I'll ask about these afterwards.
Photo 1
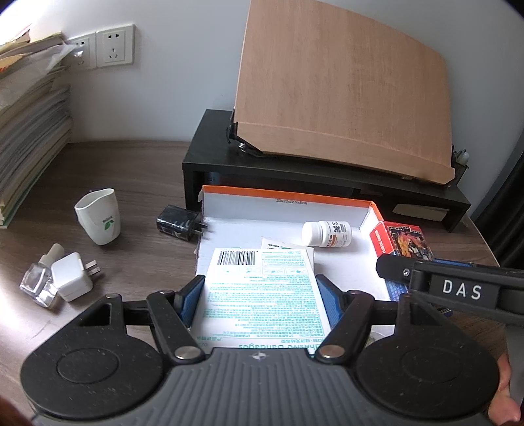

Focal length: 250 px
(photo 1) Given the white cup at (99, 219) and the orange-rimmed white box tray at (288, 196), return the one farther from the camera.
orange-rimmed white box tray
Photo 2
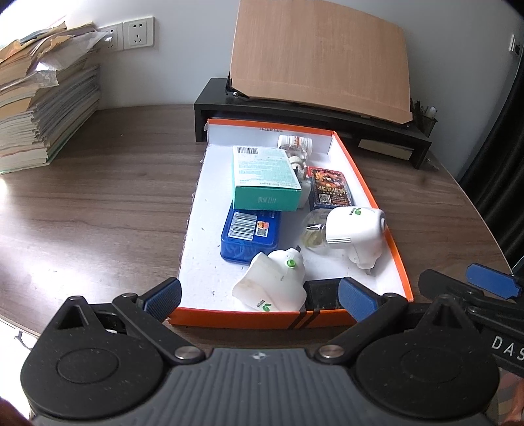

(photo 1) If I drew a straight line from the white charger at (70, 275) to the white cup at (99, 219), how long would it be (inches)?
2.7
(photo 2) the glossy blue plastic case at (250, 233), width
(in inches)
2.2
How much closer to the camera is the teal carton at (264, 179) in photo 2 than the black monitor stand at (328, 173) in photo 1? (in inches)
1.6
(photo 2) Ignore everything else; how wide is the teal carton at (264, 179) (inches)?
2.8
